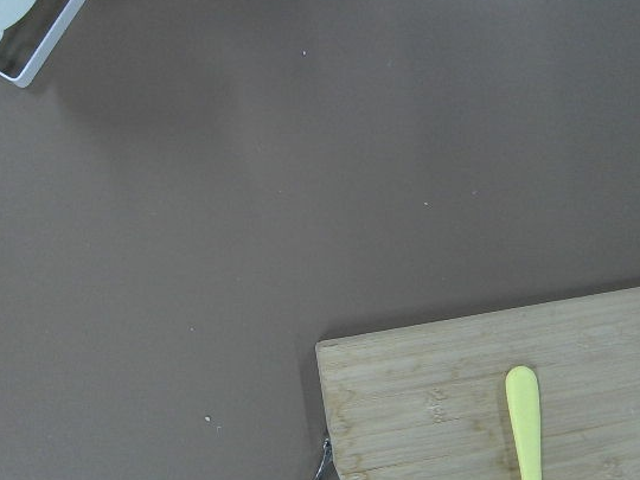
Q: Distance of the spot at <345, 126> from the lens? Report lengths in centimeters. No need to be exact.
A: 39 cm.
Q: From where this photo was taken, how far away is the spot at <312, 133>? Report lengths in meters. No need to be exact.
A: 0.38 m.
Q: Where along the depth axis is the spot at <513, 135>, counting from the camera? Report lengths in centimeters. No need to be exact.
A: 40 cm.
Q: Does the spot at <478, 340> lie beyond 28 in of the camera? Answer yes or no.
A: No.
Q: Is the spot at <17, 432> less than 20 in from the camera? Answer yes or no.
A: Yes.
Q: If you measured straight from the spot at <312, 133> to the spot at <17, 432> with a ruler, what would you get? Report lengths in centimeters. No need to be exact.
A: 28 cm.
